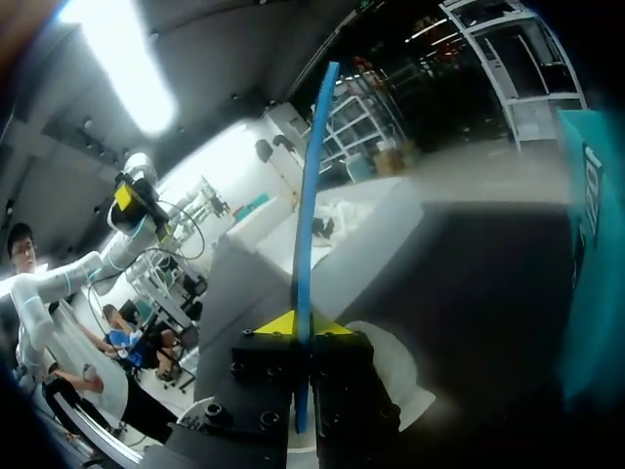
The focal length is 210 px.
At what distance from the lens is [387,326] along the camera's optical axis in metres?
0.239

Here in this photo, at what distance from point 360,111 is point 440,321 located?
3857mm

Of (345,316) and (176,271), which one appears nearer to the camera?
(345,316)

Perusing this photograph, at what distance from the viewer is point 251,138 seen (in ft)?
13.998

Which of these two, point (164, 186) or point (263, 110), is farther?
point (263, 110)

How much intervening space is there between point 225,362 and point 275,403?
432mm

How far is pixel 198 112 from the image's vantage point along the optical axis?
349.7 cm

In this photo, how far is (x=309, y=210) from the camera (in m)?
0.103

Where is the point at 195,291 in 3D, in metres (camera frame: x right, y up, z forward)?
(-1.874, -0.950, 3.064)

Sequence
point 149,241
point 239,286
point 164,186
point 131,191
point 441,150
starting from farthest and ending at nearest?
point 164,186, point 441,150, point 239,286, point 149,241, point 131,191

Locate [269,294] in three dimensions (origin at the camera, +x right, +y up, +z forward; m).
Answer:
(-0.100, -0.158, 0.534)

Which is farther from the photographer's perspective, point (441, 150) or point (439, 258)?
point (441, 150)

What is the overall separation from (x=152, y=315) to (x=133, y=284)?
56.1cm

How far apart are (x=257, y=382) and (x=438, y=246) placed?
1.087 feet

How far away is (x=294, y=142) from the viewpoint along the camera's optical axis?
4602 mm

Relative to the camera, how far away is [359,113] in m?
3.203

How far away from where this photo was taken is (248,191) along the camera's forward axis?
170.49 inches

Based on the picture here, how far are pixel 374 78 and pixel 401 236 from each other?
337.8 cm

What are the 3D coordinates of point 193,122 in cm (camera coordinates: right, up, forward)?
(-256.7, 258.6, 369.5)

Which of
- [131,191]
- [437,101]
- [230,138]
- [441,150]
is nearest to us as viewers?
[131,191]

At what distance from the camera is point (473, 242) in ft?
0.787

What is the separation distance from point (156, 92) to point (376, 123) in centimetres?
354.7

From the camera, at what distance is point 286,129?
4517mm
